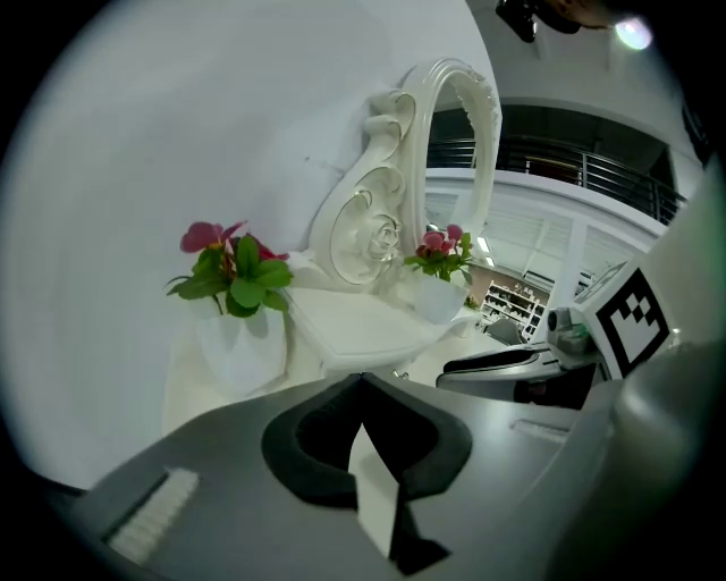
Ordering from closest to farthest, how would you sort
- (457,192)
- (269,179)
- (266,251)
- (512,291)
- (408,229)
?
(266,251), (269,179), (408,229), (457,192), (512,291)

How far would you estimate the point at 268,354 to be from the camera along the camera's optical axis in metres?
0.132

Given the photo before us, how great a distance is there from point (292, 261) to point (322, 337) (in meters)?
0.110

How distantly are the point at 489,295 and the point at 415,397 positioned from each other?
6.660 m

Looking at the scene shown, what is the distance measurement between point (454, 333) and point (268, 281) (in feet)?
1.813

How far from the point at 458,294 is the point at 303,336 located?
219mm

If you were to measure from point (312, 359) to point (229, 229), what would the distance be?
0.125 m

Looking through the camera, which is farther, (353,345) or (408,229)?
(408,229)

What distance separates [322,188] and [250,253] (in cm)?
14.4

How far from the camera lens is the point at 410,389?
0.248 feet

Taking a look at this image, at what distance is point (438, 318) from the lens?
0.248 m

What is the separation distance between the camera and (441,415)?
52 millimetres

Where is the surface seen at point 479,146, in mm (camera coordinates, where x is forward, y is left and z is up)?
(444, -429, 524)

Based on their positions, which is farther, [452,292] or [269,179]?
[452,292]

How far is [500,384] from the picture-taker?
0.093 m

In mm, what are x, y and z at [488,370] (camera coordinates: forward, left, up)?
(110, -99, -64)

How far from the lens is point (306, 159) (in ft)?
0.568

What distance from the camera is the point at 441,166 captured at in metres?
2.715

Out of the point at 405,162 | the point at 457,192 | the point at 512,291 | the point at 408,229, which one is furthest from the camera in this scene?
the point at 512,291

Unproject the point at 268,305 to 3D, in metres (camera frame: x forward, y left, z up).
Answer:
(0.111, 0.066, -0.012)

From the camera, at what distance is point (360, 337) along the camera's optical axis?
0.140 m

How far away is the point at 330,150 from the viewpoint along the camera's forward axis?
0.608 ft
